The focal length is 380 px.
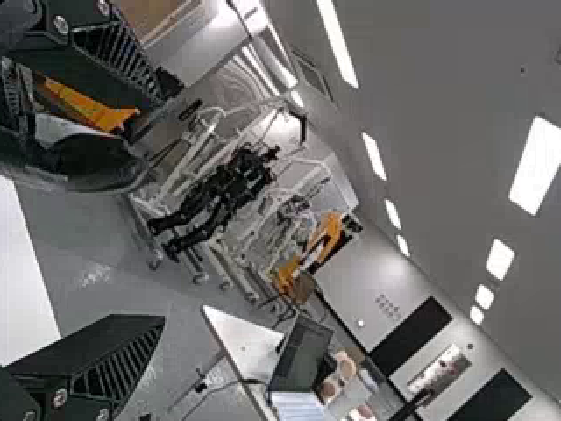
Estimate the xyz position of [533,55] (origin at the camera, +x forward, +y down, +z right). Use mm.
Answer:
(2126, -912, 1486)

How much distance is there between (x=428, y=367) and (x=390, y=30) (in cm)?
729.3

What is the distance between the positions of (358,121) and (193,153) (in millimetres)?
2700

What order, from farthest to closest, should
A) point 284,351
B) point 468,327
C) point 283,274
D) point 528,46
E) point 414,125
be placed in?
point 468,327, point 283,274, point 414,125, point 528,46, point 284,351

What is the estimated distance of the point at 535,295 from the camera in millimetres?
4654

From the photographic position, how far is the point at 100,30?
13.9 cm

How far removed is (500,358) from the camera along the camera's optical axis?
8.002 meters

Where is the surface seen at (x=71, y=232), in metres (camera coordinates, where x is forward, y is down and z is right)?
(2.527, 0.141, -1.347)

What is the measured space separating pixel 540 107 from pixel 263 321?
3.369 m

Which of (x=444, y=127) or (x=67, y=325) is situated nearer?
(x=67, y=325)

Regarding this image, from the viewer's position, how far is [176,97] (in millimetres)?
5306

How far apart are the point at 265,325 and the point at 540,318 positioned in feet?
12.649

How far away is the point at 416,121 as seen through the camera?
399.0cm

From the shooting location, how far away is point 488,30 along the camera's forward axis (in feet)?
7.494

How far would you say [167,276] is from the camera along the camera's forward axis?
3.220 meters

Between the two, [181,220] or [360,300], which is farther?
[360,300]

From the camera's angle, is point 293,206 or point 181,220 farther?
point 293,206

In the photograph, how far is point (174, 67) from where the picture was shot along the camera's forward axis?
533.6cm

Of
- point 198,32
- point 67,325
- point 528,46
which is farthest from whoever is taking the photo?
point 198,32

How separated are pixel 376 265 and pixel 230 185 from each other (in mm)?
5547

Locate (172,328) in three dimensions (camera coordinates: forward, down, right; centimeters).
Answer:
(263.5, 80.7, -72.9)

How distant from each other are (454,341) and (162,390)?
768.3 cm

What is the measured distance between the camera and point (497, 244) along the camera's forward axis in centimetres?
451.1
